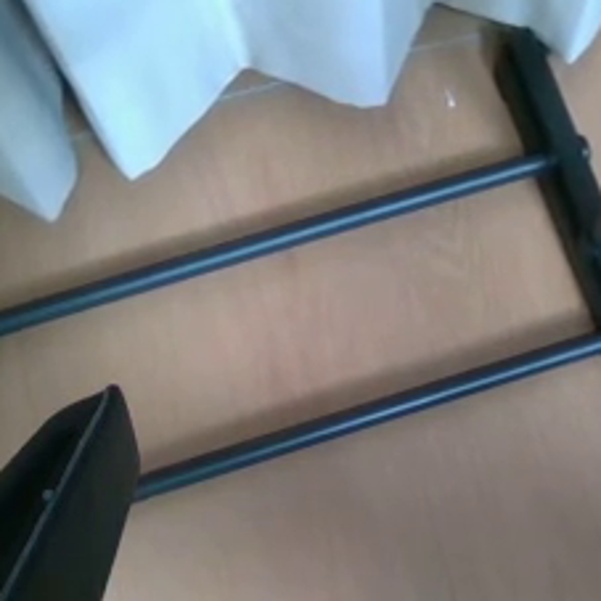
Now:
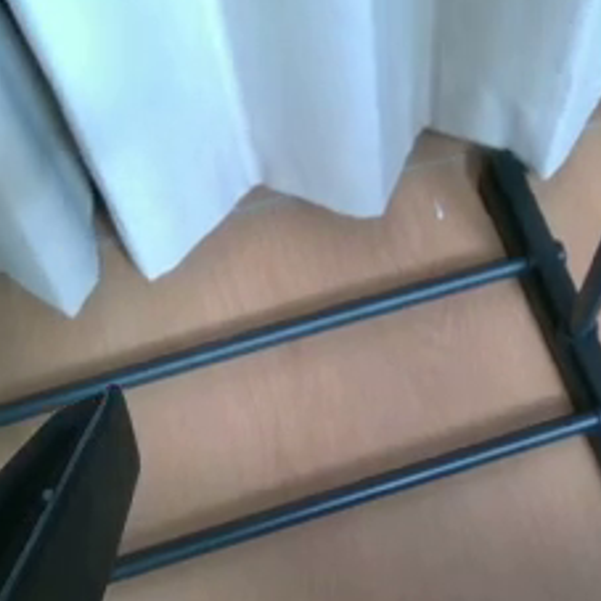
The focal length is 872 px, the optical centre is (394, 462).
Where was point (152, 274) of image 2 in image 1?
[132, 173]
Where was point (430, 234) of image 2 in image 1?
[439, 124]
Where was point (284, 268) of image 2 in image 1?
[278, 165]
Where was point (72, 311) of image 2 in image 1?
[50, 216]
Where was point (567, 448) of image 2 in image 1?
[586, 369]
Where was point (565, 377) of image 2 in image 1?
[585, 290]
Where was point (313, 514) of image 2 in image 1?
[312, 441]
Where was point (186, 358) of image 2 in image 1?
[172, 268]
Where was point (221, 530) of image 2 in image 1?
[213, 458]
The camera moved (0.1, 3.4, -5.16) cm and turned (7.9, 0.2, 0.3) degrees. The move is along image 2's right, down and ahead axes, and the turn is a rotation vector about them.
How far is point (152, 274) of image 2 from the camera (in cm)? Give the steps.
In image 1: (132, 173)
Lens distortion: small
Corrected for the turn = (132, 173) rotated by (-7.9, -0.2, -0.3) degrees = (137, 302)
Disparity in y = 302 − 274 = 28 px
Pixels from centre = 302 − 462 = -160 px
Depth = (focal length × move down − pixels from centre × move ahead) ÷ disparity = (872 × 3.4 − (-160) × (-5.16)) ÷ 28 = (2964.8 − 825.6) ÷ 28 = 2139.2 ÷ 28 = 76.4 cm
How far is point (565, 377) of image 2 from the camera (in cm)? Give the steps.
In image 1: (585, 290)
Lens distortion: small
Corrected for the turn = (585, 290) rotated by (-7.9, -0.2, -0.3) degrees = (578, 411)
Disparity in y = 411 − 377 = 34 px
Pixels from centre = 411 − 462 = -51 px
Depth = (focal length × move down − pixels from centre × move ahead) ÷ disparity = (872 × 3.4 − (-51) × (-5.16)) ÷ 34 = (2964.8 − 263.16) ÷ 34 = 2701.64 ÷ 34 = 79.5 cm
